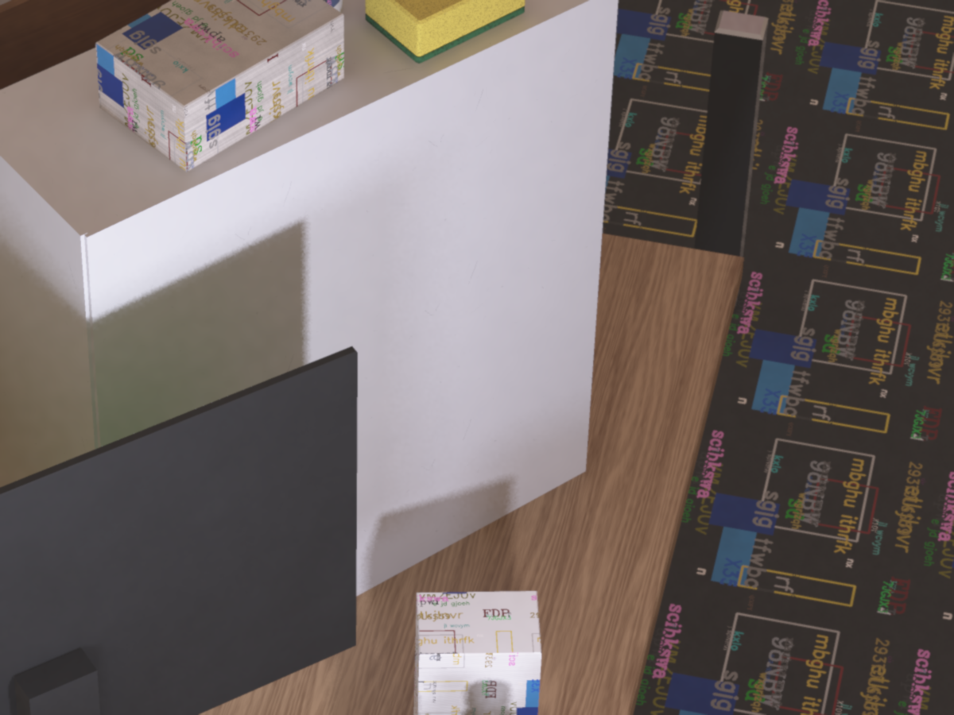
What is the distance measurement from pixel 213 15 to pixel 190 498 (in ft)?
1.173

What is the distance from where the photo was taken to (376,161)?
2756mm

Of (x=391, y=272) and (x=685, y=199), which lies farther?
(x=685, y=199)

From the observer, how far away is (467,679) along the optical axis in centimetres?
284.8

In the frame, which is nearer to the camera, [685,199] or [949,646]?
[949,646]

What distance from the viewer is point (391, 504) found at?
304.0 cm

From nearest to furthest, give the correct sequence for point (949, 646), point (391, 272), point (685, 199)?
1. point (391, 272)
2. point (949, 646)
3. point (685, 199)

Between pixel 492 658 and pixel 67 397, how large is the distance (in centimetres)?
38.9

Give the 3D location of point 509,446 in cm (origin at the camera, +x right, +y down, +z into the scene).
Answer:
(2.8, 7.6, 310.1)

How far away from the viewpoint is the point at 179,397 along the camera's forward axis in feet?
9.102

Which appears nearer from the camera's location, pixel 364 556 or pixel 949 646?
pixel 364 556

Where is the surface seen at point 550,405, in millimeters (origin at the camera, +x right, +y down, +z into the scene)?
(63, 41, 3103)

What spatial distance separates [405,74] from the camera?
2736 millimetres

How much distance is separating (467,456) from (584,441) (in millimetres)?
145

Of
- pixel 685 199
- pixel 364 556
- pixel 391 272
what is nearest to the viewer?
pixel 391 272

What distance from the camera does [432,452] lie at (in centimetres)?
303.2

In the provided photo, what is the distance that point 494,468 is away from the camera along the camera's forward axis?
10.191 ft

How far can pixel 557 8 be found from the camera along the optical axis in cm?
279.7

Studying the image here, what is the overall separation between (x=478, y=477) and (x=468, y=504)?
0.030 metres

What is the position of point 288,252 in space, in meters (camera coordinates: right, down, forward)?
(-0.143, -0.080, 2.753)

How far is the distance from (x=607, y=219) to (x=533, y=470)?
1.466 metres

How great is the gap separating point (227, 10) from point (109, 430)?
0.331m

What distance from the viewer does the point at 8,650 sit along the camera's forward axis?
103.51 inches
